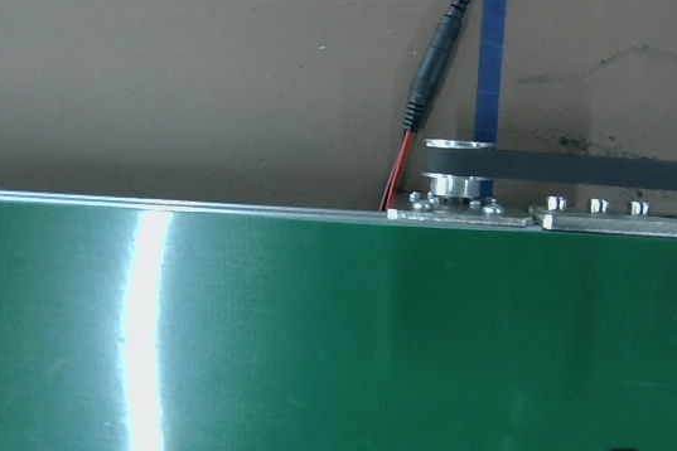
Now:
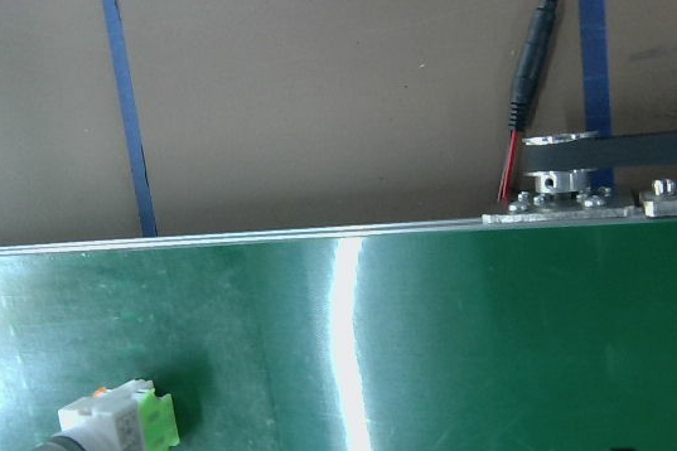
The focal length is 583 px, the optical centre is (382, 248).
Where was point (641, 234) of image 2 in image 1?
[537, 244]
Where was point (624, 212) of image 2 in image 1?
[523, 222]
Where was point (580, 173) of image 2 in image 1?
[475, 180]
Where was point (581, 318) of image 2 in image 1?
[472, 320]
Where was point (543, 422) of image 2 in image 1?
[423, 422]
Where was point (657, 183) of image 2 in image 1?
[551, 199]
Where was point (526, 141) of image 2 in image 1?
[427, 142]
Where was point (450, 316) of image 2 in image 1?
[342, 311]
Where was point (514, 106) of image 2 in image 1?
[412, 106]
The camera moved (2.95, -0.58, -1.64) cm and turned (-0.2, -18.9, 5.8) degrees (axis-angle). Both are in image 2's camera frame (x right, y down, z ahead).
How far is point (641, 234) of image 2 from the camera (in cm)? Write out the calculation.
Same point in image 1: (537, 244)
Lens distortion: small
With the camera's turn undone = (537, 244) rotated by (0.2, 18.9, -5.8) degrees = (770, 212)
Disparity in x = 770 - 641 = 129 px
Pixels from centre = 770 - 382 = 388 px
Depth = (focal length * move right - pixels from centre * move ahead) / disparity = (583 * 2.95 - 388 * (-1.64)) / 129 = (1719.85 - (-636.32)) / 129 = 2356.17 / 129 = 18.3 cm
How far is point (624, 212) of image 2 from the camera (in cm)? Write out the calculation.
Same point in image 1: (523, 222)
Lens distortion: small
With the camera's turn undone = (523, 222) rotated by (0.2, 18.9, -5.8) degrees = (749, 189)
Disparity in x = 749 - 624 = 125 px
Pixels from centre = 749 - 382 = 367 px
Depth = (focal length * move right - pixels from centre * move ahead) / disparity = (583 * 2.95 - 367 * (-1.64)) / 125 = (1719.85 - (-601.88)) / 125 = 2321.73 / 125 = 18.6 cm
